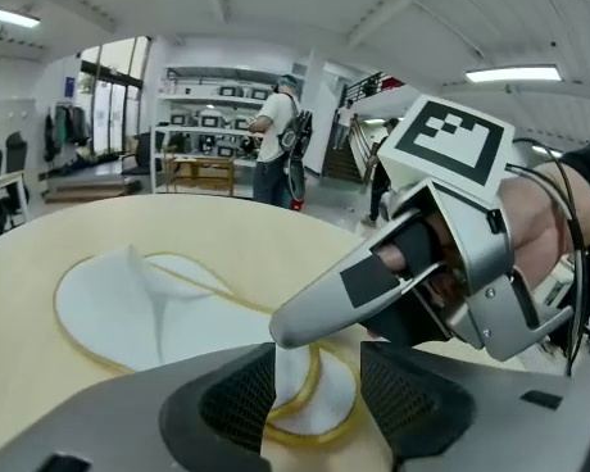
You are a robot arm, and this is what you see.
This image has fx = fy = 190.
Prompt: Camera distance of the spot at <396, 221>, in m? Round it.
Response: 0.12

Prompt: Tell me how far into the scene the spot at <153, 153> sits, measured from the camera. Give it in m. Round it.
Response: 2.30

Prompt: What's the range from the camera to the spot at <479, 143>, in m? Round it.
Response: 0.09

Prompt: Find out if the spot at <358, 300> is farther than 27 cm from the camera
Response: no

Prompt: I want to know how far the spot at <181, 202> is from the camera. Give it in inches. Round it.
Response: 18

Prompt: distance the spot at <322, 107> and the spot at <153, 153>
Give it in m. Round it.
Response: 4.17

